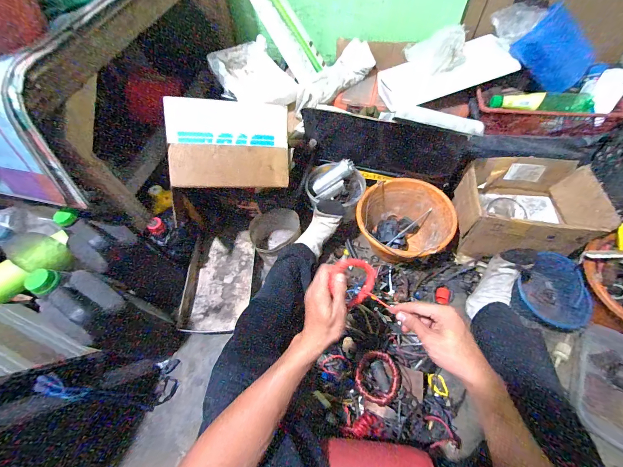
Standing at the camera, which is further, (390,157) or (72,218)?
(390,157)

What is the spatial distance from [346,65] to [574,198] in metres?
0.757

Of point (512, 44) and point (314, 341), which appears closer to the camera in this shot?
point (314, 341)

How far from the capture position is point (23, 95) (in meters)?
0.435

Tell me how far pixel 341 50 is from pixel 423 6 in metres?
0.258

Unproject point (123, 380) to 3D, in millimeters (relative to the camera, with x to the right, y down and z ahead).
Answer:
(-455, 357, 683)

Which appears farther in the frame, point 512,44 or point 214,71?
point 214,71

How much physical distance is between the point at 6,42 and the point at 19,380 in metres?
0.563

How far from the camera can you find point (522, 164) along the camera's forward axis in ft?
2.571

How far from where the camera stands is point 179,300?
0.804 meters

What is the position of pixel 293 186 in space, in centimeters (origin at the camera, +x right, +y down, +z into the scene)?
(-5.5, -14.1, 84.2)

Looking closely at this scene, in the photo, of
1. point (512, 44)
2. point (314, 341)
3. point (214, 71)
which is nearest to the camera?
point (314, 341)

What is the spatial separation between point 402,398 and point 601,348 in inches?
20.84

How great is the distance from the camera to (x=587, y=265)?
65.0cm

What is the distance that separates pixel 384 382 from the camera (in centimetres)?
66.4

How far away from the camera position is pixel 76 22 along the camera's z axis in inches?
19.59

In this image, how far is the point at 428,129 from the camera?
76.6cm

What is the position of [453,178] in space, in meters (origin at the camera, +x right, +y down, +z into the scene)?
(0.406, -0.158, 0.803)

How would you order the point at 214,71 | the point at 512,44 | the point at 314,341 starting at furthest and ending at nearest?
the point at 214,71 > the point at 512,44 > the point at 314,341

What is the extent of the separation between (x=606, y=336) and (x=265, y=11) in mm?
1233

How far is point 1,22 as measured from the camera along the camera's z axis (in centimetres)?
42.0

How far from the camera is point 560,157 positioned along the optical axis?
2.507ft

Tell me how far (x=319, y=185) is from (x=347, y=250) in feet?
0.710
